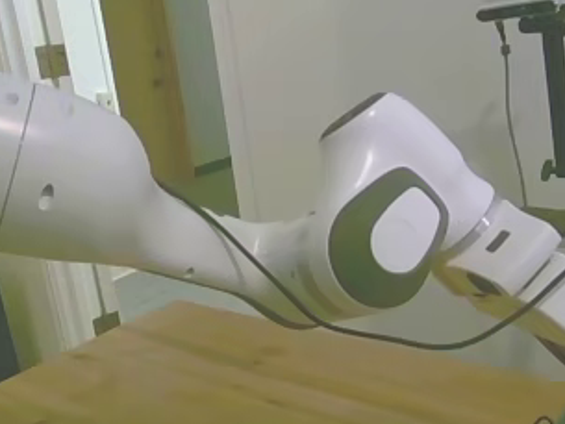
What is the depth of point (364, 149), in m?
0.552
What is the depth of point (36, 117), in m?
0.418
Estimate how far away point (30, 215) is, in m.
0.421
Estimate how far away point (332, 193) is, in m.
0.544
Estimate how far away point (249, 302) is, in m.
0.622
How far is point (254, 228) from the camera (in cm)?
62.1
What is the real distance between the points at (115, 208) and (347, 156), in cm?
19.1
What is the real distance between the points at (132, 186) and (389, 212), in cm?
18.3
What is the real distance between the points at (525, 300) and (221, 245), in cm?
23.8
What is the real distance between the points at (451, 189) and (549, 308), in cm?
11.5
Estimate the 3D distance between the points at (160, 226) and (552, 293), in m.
0.295
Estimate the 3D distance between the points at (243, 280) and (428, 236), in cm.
16.0
